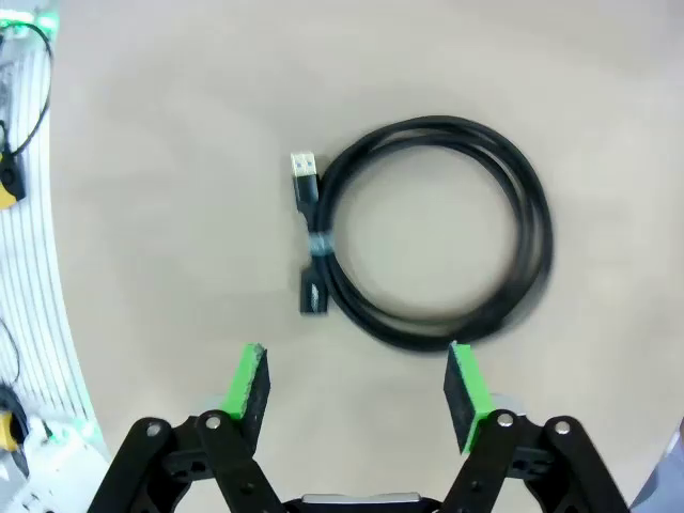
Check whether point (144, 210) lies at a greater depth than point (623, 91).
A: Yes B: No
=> A
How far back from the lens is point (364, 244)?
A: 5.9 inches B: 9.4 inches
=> B
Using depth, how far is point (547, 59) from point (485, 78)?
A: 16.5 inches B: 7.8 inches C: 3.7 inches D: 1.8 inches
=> D
